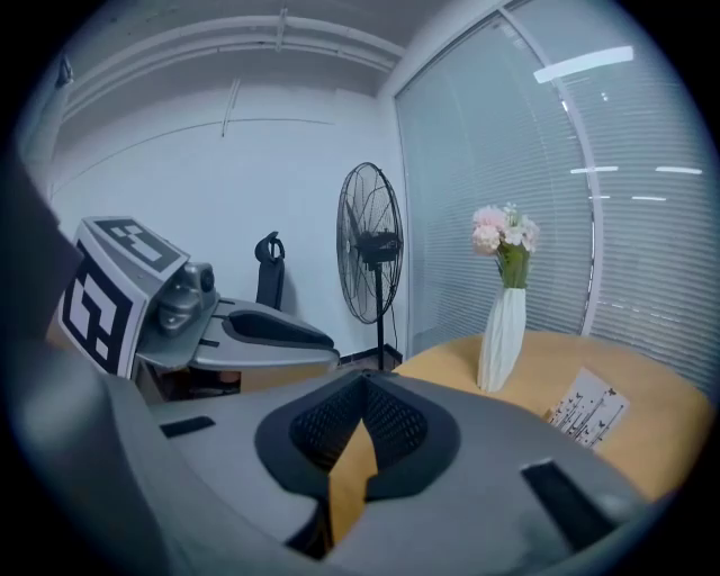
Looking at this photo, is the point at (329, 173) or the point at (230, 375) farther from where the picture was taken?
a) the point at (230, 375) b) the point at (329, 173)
b)

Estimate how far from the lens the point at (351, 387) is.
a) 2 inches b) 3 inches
b)

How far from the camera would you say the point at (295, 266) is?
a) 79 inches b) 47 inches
b)

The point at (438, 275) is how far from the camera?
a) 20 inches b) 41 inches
b)

